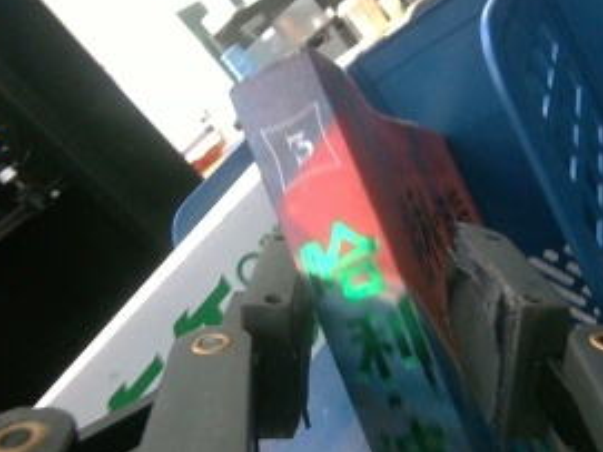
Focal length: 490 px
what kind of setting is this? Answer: Cluttered indoor workspace
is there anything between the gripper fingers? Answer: Yes, there is.
how far between the dark glossy book at column 368, row 221 and the surface at column 528, row 12
(in mm) Answer: around 113mm
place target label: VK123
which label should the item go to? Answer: It should go to VK123.
Which is closest to the camera between the surface at column 70, row 81 and the dark glossy book at column 368, row 221? Answer: the dark glossy book at column 368, row 221
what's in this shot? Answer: A dark gripper is holding a thick red and dark-blue book with Chinese characters on its spine, next to blue plastic baskets.
